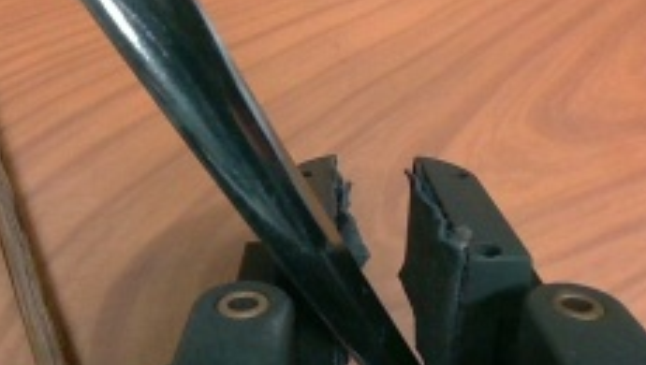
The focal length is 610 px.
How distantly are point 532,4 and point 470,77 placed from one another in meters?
0.032

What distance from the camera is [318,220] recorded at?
0.070m

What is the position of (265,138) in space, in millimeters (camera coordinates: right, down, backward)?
(-6, -4, -61)

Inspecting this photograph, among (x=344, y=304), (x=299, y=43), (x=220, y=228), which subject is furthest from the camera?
(x=299, y=43)

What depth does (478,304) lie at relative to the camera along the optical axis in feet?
0.260

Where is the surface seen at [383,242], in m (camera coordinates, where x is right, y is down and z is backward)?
(0.013, 0.013, -0.131)

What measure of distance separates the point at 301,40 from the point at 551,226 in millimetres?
74

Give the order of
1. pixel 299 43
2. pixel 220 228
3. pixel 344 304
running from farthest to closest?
1. pixel 299 43
2. pixel 220 228
3. pixel 344 304

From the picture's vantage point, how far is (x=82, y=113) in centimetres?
13.5

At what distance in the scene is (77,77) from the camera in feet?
0.453

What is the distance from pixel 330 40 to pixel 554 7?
6.4 centimetres

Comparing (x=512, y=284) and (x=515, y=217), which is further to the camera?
(x=515, y=217)

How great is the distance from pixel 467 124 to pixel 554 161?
0.075 feet

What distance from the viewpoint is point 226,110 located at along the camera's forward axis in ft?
0.186

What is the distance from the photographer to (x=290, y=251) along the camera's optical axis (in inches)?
2.69

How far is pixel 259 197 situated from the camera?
63mm

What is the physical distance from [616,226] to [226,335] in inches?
4.41

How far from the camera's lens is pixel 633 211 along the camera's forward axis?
146 millimetres

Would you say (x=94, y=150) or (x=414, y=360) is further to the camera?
(x=94, y=150)

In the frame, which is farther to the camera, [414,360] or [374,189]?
[374,189]

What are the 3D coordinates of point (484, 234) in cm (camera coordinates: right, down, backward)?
(2.2, 0.7, -8.2)

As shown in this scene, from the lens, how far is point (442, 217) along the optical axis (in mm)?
88
